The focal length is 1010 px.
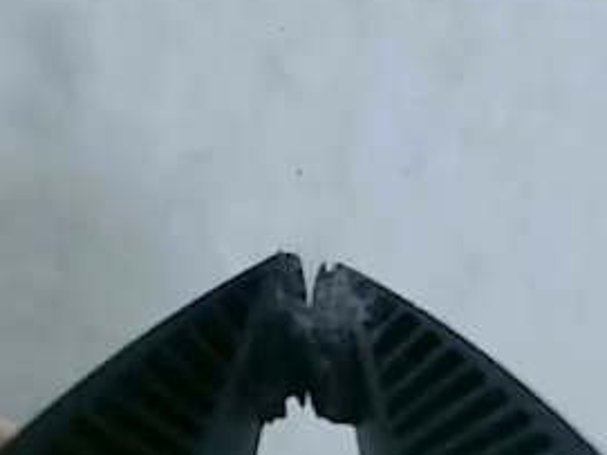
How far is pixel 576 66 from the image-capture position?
181 mm

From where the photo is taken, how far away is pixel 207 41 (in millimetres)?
166

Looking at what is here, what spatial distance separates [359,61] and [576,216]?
0.046 meters

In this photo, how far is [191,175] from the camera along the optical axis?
6.36 inches

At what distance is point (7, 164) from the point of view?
15.6 cm

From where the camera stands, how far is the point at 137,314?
156mm

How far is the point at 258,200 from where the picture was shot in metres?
0.163

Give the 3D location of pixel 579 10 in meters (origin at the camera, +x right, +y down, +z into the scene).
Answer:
(0.051, -0.040, 0.184)

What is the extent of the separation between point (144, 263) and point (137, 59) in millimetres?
33

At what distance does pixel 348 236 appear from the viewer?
16.5 centimetres

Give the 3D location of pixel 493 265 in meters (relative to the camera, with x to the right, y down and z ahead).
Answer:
(0.032, 0.006, 0.169)

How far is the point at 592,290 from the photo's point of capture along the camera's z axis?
172 mm

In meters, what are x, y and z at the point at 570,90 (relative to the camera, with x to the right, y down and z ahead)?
(0.048, -0.025, 0.180)

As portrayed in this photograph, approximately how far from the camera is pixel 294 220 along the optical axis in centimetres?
16.4
